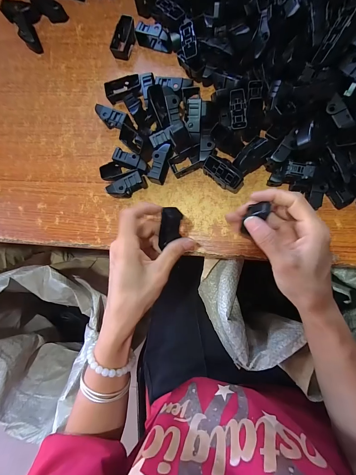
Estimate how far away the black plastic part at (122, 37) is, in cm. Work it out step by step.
Endpoints: (131, 16), (117, 59)
Actual span ≈ 6.4 cm
Apparent span = √((131 − 117)² + (59 − 16)²) = 45 px
Focal length ≈ 230 px
Depth = focal length × actual span / apparent span = 230 × 6.4 / 45 = 32.7 cm
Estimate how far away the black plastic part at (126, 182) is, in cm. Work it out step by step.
Endpoints: (110, 195), (143, 176)
Actual span ≈ 5.1 cm
Apparent span = √((143 − 110)² + (195 − 176)²) = 38 px
Depth = focal length × actual span / apparent span = 230 × 5.1 / 38 = 30.9 cm
